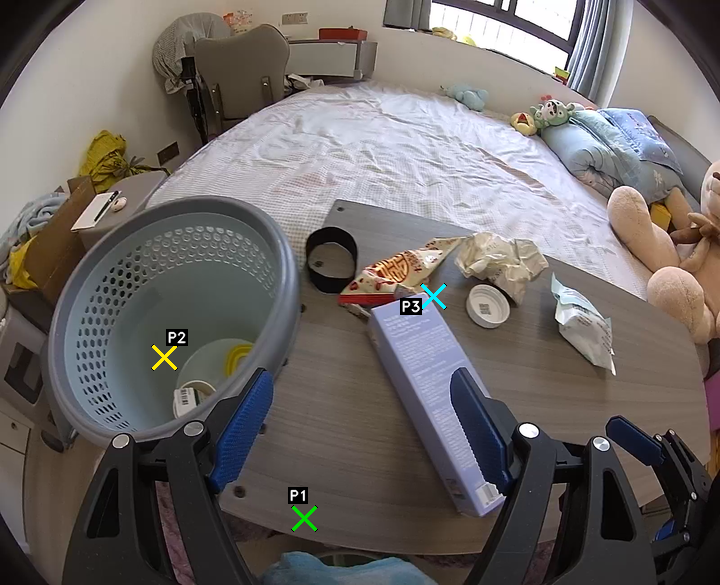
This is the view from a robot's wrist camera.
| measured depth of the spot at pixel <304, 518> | 0.130 m |
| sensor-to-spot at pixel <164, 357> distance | 0.343 m |
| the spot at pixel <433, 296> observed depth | 0.233 m |
